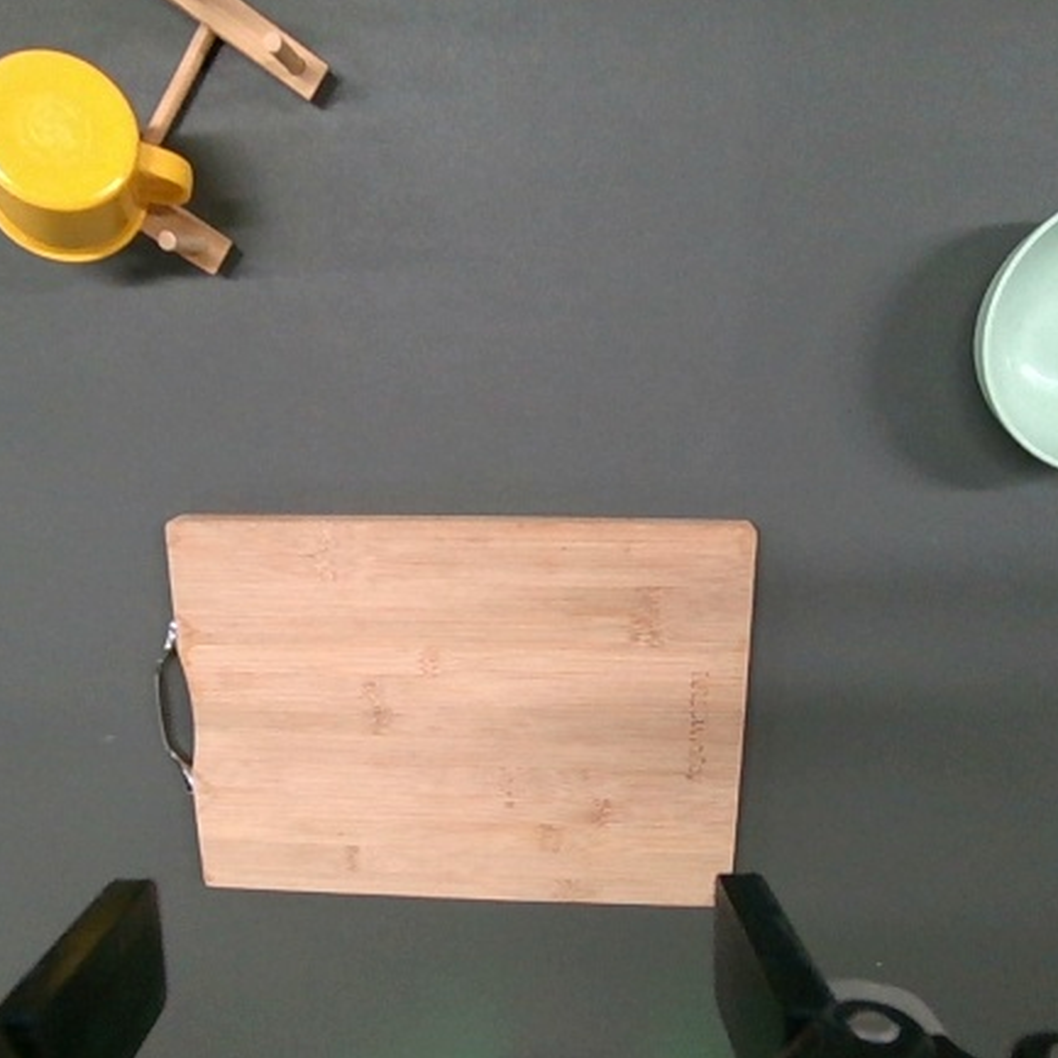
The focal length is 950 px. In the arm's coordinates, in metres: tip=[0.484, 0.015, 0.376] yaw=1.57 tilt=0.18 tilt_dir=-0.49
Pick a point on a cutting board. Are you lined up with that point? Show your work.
Cutting board: pixel (448, 704)
Spot straight below the gripper: (537, 529)
Error right in the image ≈ -0.054 m
Error up in the image ≈ -0.104 m
Image right, in the arm's axes = (cos(yaw), sin(yaw)) = (cos(1.57), sin(1.57)) = (0.001, 1.000)
Image up, in the arm's axes = (-sin(yaw), cos(yaw)) = (-1.000, 0.001)
Move = error right * image right + error up * image up = -0.054 * (0.001, 1.000) + (-0.104) * (-1.000, 0.001) = (0.104, -0.054) m
New position = tip + move = (0.484, 0.015) + (0.104, -0.054) = (0.588, -0.039) m
Distance to move = sqrt(0.104^2 + (-0.054)^2) = 0.117 m
Lined up (within 0.02 m)? 0.117 >= 0.02, so no
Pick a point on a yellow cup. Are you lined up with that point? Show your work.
Yellow cup: pixel (67, 177)
Spot straight below the gripper: (537, 529)
Error right in the image ≈ -0.192 m
Error up in the image ≈ 0.174 m
Image right, in the arm's axes = (cos(yaw), sin(yaw)) = (cos(1.57), sin(1.57)) = (0.001, 1.000)
Image up, in the arm's axes = (-sin(yaw), cos(yaw)) = (-1.000, 0.001)
Move = error right * image right + error up * image up = -0.192 * (0.001, 1.000) + 0.174 * (-1.000, 0.001) = (-0.174, -0.192) m
New position = tip + move = (0.484, 0.015) + (-0.174, -0.192) = (0.310, -0.177) m
Distance to move = sqrt((-0.174)^2 + (-0.192)^2) = 0.259 m
Lined up (within 0.02 m)? 0.259 >= 0.02, so no
